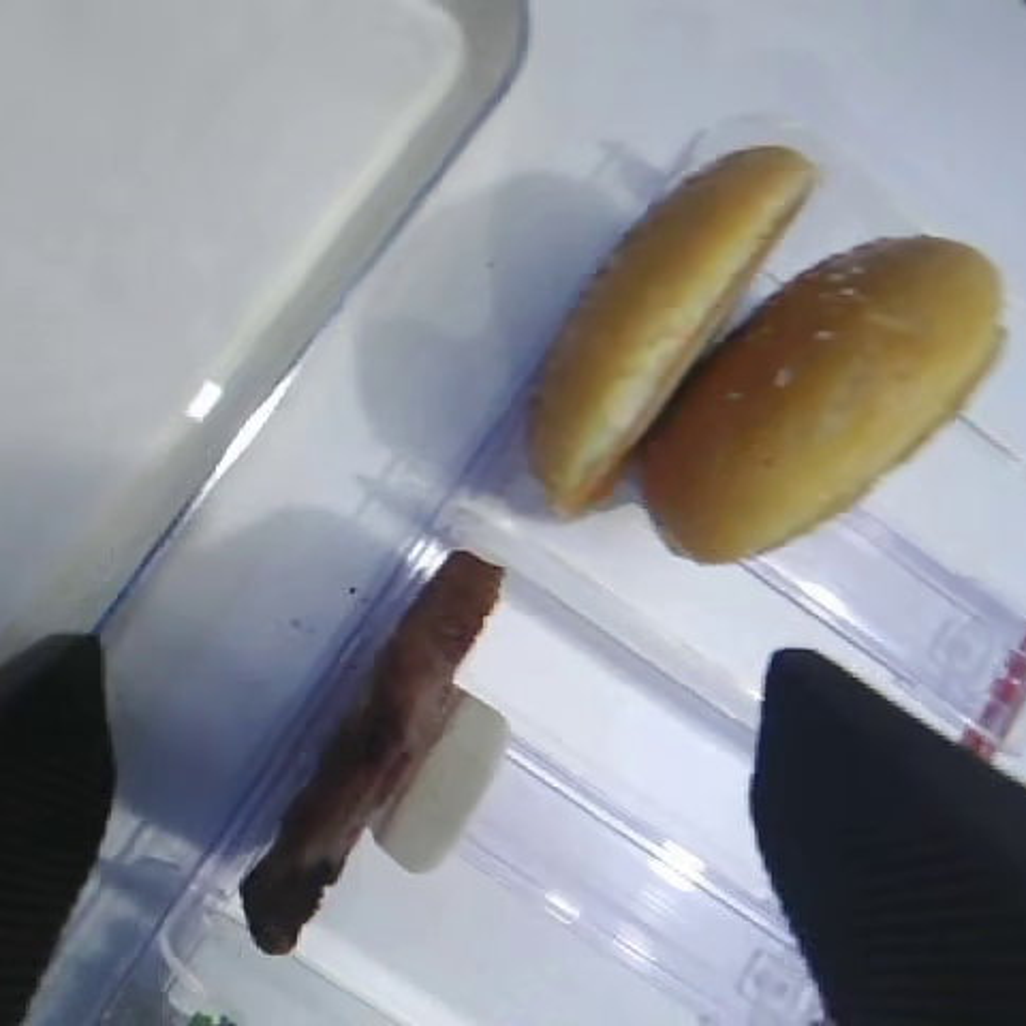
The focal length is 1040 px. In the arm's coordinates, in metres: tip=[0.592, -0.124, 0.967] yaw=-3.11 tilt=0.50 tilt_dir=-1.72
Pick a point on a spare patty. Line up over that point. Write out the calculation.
Spare patty: at (381, 749)
Going straight down, the gripper lands at: (403, 656)
Error right in the picture ≈ -0.005 m
Error up in the picture ≈ -0.017 m
Picture right, in the arm's axes = (cos(yaw), sin(yaw)) = (cos(-3.11), sin(-3.11)) = (-1.000, -0.032)
Picture up, in the arm's axes = (-sin(yaw), cos(yaw)) = (0.032, -1.000)
Move = error right × picture right + error up × picture up = -0.005 × (-1.000, -0.032) + (-0.017) × (0.032, -1.000) = (0.004, 0.017) m
Target = tip + move = (0.592, -0.124) + (0.004, 0.017) = (0.596, -0.107) m
Length of the move = √(0.004² + 0.017²) = 0.017 m
Already lined up (within 0.02 m)? 0.017 < 0.02, so yes
